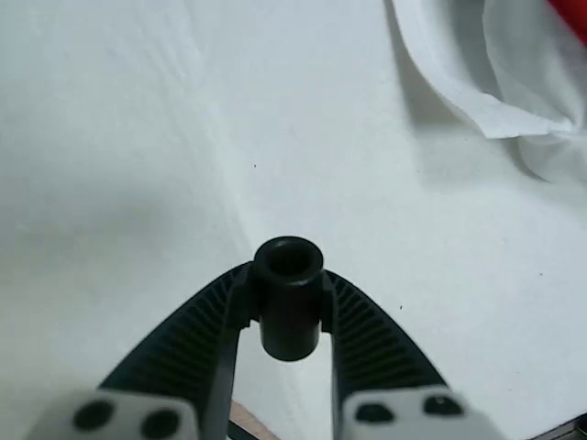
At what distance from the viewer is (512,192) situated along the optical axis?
0.226 metres

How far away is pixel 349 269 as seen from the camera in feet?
0.729

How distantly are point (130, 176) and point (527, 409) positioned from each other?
0.258 meters

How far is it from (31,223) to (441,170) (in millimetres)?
209

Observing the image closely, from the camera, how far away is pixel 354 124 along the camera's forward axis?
213 millimetres

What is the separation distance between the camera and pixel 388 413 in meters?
0.075

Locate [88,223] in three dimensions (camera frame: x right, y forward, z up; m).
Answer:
(-0.105, 0.205, -0.001)

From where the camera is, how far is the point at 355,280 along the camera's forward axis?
0.733 ft

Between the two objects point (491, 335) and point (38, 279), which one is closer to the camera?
point (38, 279)

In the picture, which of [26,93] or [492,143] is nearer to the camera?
[26,93]

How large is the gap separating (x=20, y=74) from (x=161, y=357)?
0.175m

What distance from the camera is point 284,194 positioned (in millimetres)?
214

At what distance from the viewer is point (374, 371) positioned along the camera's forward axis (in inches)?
3.46

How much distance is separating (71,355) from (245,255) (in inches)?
4.00

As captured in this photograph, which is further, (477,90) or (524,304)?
(524,304)

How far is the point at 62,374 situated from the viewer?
0.213 m

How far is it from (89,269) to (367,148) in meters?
0.154

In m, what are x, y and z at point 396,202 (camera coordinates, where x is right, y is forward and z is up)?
(0.051, 0.220, 0.010)

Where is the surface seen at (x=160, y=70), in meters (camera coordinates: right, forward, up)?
(-0.068, 0.200, 0.073)

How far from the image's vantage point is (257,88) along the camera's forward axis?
20.6 cm

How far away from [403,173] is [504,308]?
97 mm
